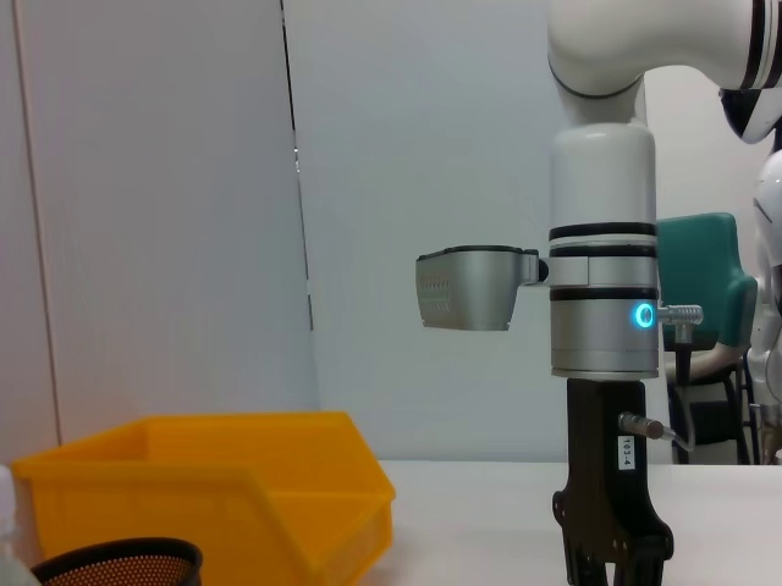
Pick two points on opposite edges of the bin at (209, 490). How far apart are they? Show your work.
Real size ≈ 24.5 cm
Edge pixels: (29, 498), (394, 498)
Size in pixels = 394 − 29 = 365 px
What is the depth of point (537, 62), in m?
0.801
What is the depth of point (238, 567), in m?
0.443
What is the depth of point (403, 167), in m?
0.857
